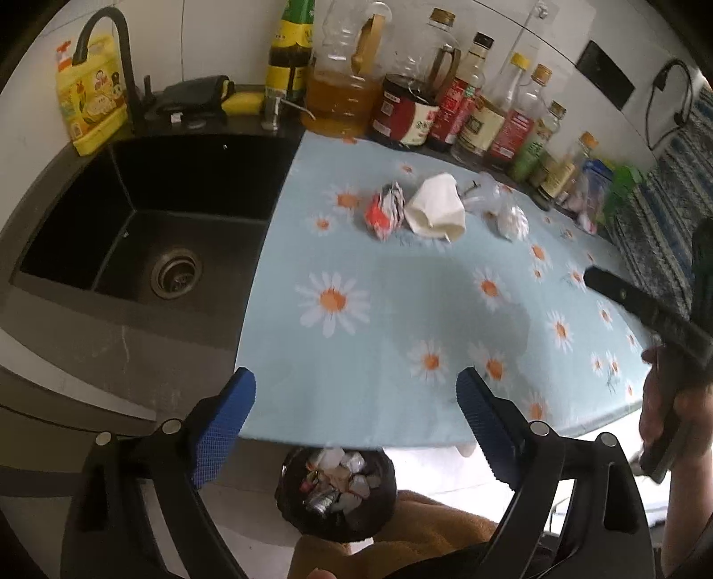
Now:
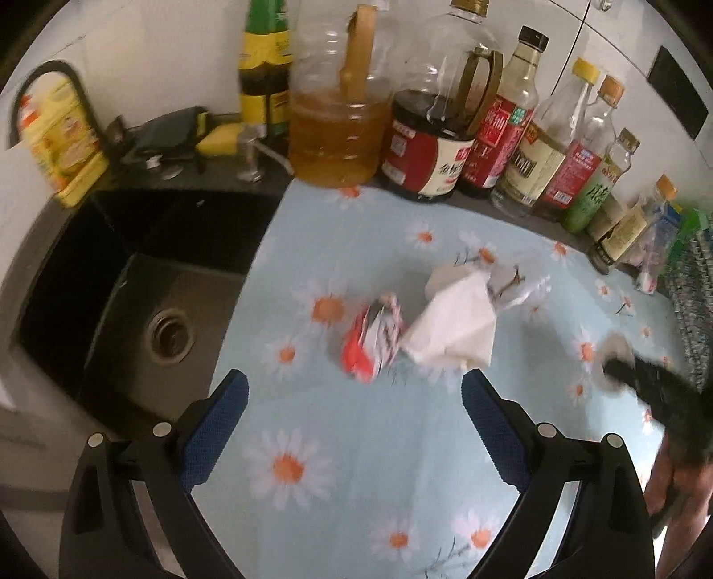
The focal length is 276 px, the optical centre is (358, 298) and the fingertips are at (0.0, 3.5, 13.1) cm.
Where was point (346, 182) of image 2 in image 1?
[346, 134]
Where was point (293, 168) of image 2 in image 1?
[314, 117]
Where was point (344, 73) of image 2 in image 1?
[355, 58]
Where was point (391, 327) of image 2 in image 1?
[399, 197]
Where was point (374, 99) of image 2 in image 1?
[372, 76]
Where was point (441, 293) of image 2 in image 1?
[427, 181]
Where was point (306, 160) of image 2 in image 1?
[319, 115]
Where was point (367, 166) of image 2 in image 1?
[360, 126]
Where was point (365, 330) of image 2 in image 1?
[382, 198]
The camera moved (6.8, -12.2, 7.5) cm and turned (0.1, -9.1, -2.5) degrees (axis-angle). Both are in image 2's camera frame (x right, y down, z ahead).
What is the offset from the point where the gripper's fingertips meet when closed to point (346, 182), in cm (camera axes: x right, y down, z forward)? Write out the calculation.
Same point in image 1: (346, 134)
Lens distortion: noticeable, but triangulation still works here
With the camera's turn undone = (346, 134) rotated by (-0.1, 9.1, 2.5) degrees = (397, 134)
Disparity in x = 397 - 346 = 51 px
Pixels from centre = 397 - 358 = 39 px
Depth = (focal length * move right - pixels from centre * move ahead) / disparity = (276 * 6.8 - 39 * 7.5) / 51 = (1876.8 - 292.5) / 51 = 1584.3 / 51 = 31.1 cm
Right of the camera ~ -1.4 cm
Down from the camera ~ -13.9 cm
From the fingertips = (right, down, depth) - fingertips = (-1.4, -13.9, 31.1) - (0.0, 3.5, 13.1) = (-1.4, -17.4, 18.0) cm
Between the fingers? no
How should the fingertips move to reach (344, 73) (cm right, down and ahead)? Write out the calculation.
Same point in image 1: (355, 58)
Lens distortion: too large to triangulate
Estimated depth ~ 18.7 cm
Right of the camera ~ -1.3 cm
Down from the camera ~ -20.3 cm
From the fingertips = (right, down, depth) - fingertips = (-1.3, -20.3, 18.7) - (0.0, 3.5, 13.1) = (-1.3, -23.8, 5.6) cm
Between the fingers? no
